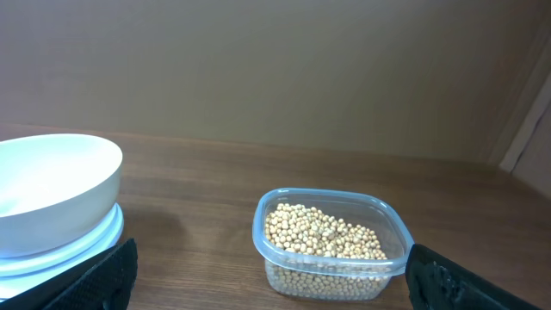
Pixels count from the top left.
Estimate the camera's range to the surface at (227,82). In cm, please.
58.1cm from the camera.

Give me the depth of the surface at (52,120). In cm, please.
61.8cm from the camera.

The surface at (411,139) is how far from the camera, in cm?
63.7cm from the camera.

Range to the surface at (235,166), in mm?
Looks like 533mm.

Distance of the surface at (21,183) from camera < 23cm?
No.

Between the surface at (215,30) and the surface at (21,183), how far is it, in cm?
Straight line: 39.3cm.

